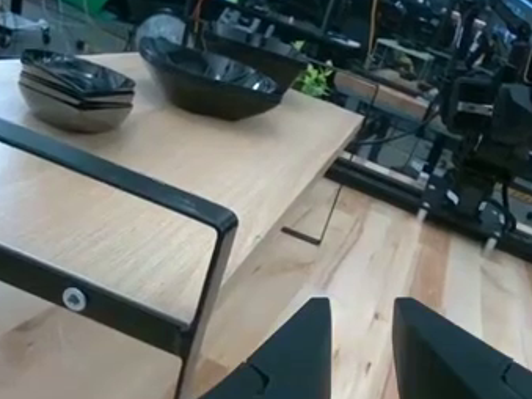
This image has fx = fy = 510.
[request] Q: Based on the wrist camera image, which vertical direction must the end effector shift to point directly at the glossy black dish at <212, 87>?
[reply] up
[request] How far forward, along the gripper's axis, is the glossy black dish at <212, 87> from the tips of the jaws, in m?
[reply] 0.219
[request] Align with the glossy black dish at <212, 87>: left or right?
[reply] left
